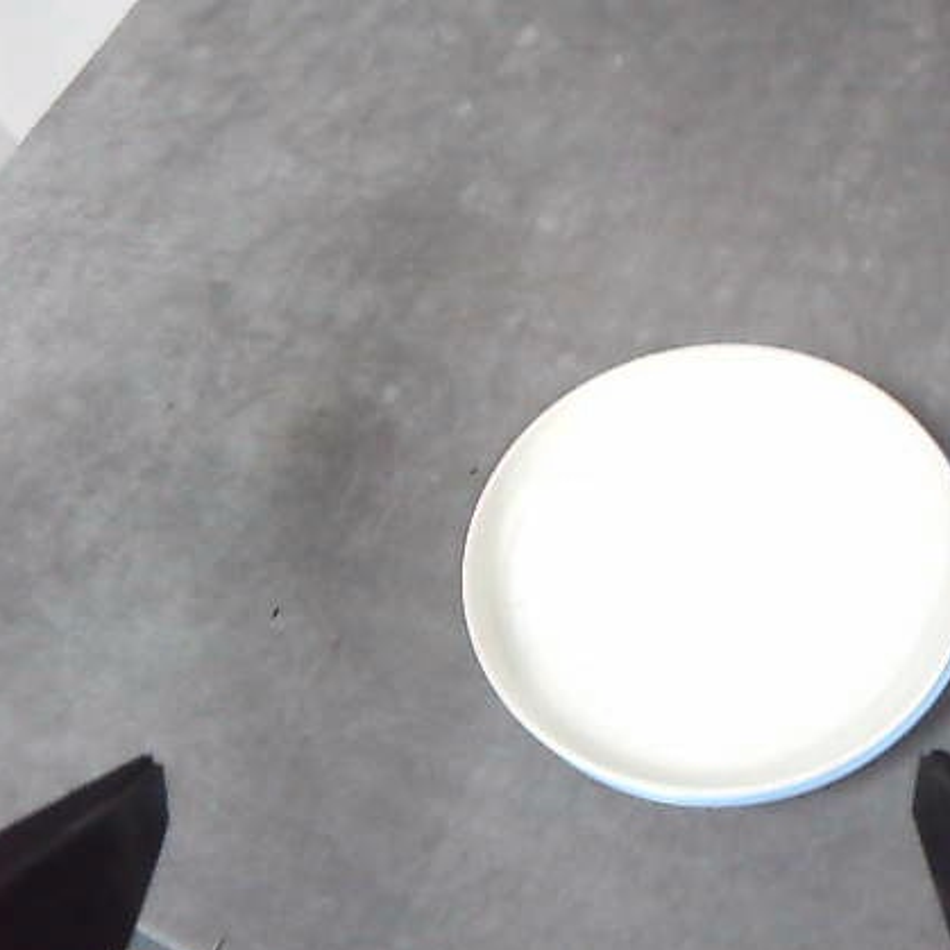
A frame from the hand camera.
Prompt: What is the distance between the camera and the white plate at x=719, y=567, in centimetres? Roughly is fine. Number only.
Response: 44

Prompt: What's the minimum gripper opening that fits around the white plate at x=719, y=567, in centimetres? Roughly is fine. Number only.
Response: 20

